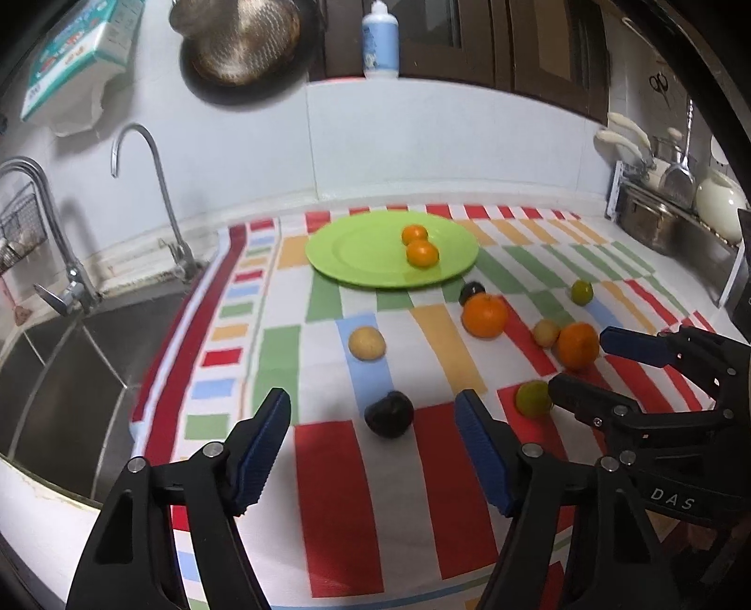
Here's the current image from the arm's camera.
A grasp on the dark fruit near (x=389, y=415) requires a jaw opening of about 29mm.
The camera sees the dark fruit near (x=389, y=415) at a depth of 165mm.
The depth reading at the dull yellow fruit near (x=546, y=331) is 214mm.
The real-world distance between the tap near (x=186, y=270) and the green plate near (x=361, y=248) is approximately 264mm.
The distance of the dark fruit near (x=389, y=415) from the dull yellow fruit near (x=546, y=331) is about 154mm.
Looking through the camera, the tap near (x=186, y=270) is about 363mm away.
